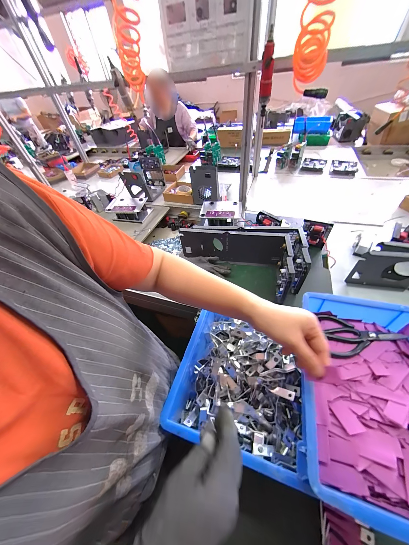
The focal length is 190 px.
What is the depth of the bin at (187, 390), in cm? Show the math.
Edge pixels: (160, 421), (310, 488)
Physical size ≈ 36.3 cm
Size in the image = sqrt((310 - 160)^2 + (488 - 421)^2) = 164 px
Distance from the camera = focal length * physical size / size in the image = 190 * 36.3 / 164 = 42.1 cm
